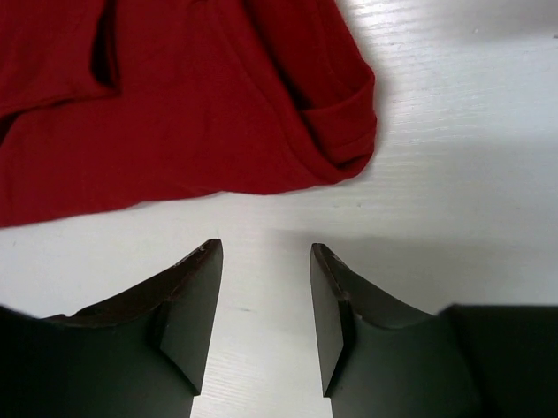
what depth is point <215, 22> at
158 mm
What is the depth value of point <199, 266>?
115 mm
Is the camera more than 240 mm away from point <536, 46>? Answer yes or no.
no
